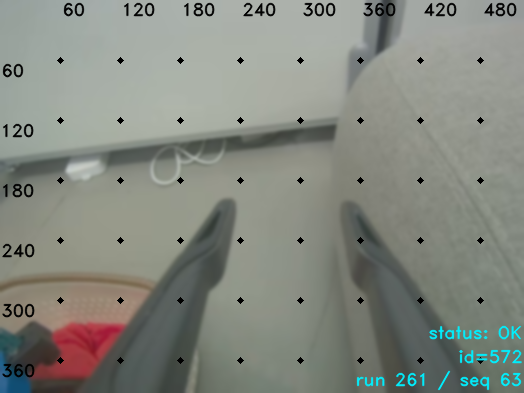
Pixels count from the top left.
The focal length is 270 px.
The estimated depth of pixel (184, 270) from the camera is 7.6cm.
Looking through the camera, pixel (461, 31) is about 21.3cm away.
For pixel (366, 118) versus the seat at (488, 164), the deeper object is pixel (366, 118).
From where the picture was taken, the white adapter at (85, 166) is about 75.1cm away.
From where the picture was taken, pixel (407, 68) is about 20.4cm away.
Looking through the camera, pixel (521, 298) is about 8.3cm away.
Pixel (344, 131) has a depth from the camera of 26.8cm.
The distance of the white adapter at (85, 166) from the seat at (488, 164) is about 86.0cm.
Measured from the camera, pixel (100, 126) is 67.1cm away.
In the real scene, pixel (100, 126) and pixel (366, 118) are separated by 66.5cm, point to point.
